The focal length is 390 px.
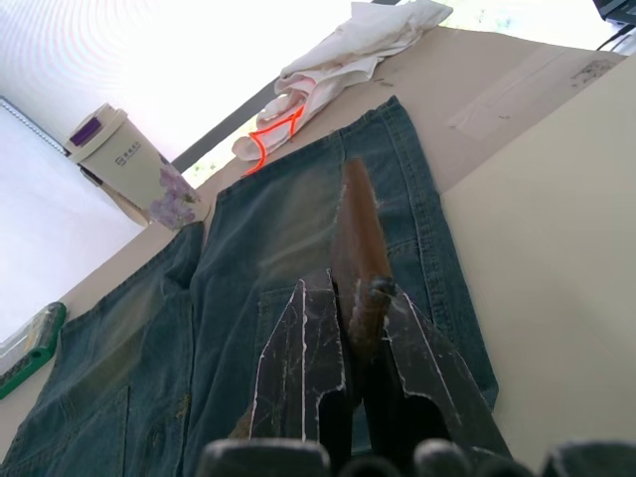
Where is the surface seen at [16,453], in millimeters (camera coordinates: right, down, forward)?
(-329, 232, 421)

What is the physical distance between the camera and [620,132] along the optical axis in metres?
0.262

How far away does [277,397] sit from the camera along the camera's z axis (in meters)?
0.060

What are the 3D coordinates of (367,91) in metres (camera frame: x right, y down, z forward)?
(0.064, -0.196, 0.517)

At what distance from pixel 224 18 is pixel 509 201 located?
0.671 metres

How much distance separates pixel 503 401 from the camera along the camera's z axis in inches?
7.73

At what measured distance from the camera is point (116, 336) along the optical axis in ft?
1.556

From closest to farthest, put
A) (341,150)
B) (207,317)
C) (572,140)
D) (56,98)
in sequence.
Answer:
(572,140) → (207,317) → (341,150) → (56,98)

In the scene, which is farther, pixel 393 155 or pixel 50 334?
pixel 50 334

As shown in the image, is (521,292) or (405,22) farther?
(405,22)

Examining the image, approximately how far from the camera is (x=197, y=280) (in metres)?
0.409

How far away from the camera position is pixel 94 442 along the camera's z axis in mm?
359

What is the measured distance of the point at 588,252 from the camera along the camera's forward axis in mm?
222

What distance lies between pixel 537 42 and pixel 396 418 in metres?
0.440

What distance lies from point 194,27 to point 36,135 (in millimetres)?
378

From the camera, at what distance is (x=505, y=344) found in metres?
0.214

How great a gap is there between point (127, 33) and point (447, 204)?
0.710 m

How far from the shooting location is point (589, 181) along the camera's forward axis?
252 mm

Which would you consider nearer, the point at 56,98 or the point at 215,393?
the point at 215,393

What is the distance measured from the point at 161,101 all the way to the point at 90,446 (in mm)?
636

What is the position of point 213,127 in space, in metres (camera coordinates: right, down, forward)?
(-0.223, -0.233, 0.812)

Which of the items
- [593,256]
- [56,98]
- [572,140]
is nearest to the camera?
[593,256]

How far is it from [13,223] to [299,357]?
98.6 cm
